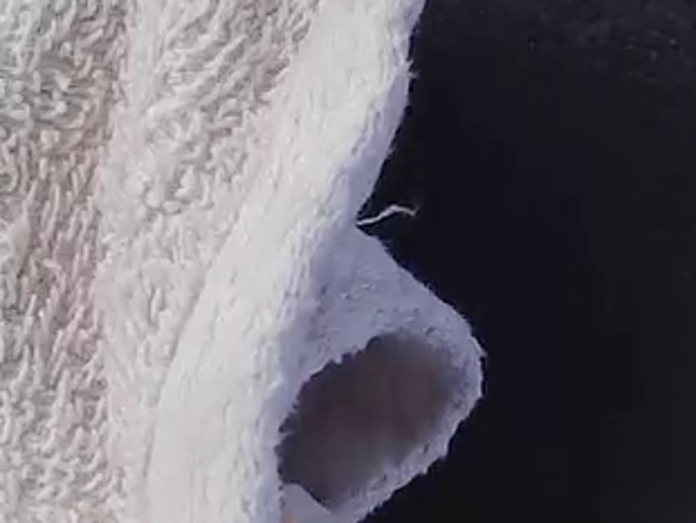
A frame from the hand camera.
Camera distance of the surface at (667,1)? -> 12.7 cm.
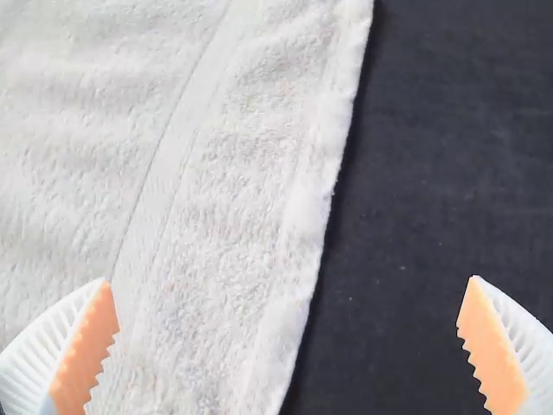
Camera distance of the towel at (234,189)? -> 21.1 cm.
